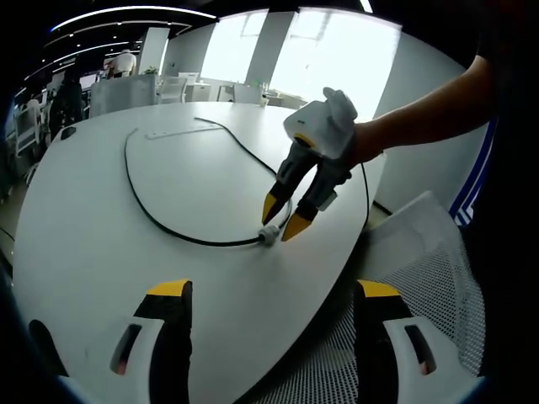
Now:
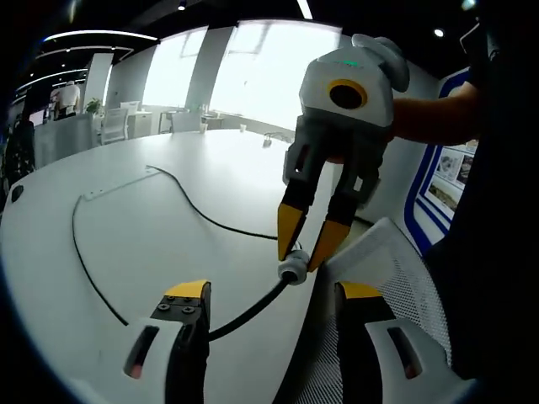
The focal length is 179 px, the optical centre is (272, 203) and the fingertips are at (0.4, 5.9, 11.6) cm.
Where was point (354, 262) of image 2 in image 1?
[396, 230]
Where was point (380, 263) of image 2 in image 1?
[420, 235]
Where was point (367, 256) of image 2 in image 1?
[407, 226]
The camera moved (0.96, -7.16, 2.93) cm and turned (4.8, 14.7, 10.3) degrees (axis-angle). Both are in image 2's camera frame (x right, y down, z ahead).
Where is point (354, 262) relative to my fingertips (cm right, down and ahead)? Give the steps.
Same point in image 1: (396, 230)
Lens distortion: too large to triangulate
Depth by eye ≈ 30.9 cm
Right of the camera ≈ 16.2 cm
Down from the camera ≈ 11.4 cm
From the fingertips = (right, down, depth) - fingertips = (16.2, 11.4, 30.9) - (0.4, 5.9, 11.6) = (15.8, 5.5, 19.3) cm
If I closed now, would that point be between the fingertips? no
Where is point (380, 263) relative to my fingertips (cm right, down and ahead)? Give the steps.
Same point in image 1: (420, 235)
Lens distortion: too large to triangulate
Depth by eye ≈ 25.1 cm
Right of the camera ≈ 18.3 cm
Down from the camera ≈ 10.1 cm
From the fingertips = (right, down, depth) - fingertips = (18.3, 10.1, 25.1) - (0.4, 5.9, 11.6) = (17.9, 4.2, 13.5) cm
If I closed now, would that point be between the fingertips? no
